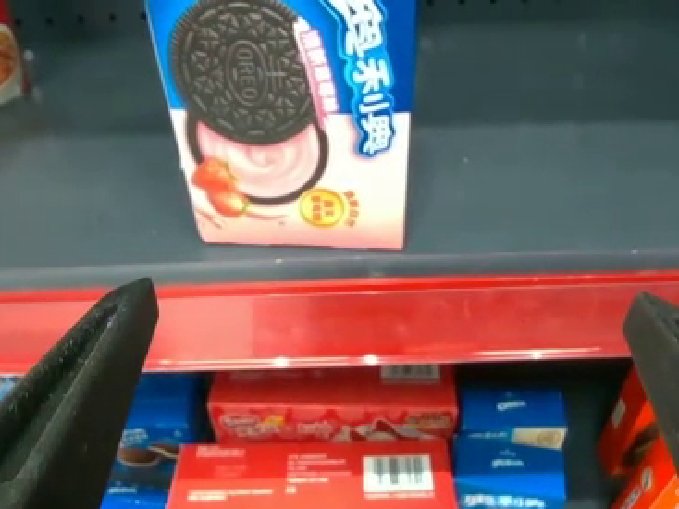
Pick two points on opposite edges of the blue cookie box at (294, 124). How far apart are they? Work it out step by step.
Real span ≈ 8.8 cm
Endpoints: (172, 124), (409, 124)
Span in the image = 409 − 172 = 237 px
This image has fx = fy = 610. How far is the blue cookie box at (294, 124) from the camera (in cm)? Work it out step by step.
Distance from the camera = focal length × real span ÷ span in the image = 610 × 8.8 ÷ 237 = 22.6 cm
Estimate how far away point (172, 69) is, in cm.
21.0
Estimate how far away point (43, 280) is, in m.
0.259
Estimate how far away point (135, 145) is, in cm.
33.1
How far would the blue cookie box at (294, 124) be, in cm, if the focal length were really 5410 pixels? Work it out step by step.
Distance from the camera = focal length × real span ÷ span in the image = 5410 × 8.8 ÷ 237 = 200.9 cm
